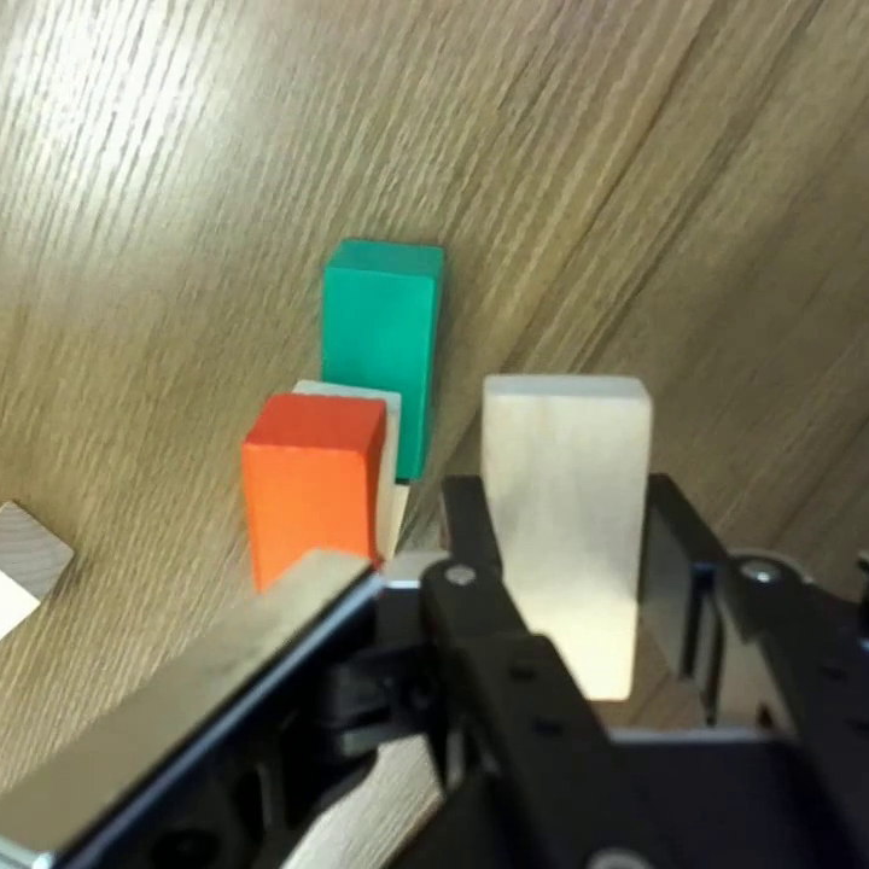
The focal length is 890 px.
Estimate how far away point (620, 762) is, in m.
0.081
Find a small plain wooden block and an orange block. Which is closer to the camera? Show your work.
Small plain wooden block: at (355, 394), depth ~ 23.7 cm
Orange block: at (313, 444), depth ~ 20.3 cm
Compare the depths: 20.3 < 23.7
Closer: orange block
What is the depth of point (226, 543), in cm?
30.6
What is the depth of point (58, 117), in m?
0.245
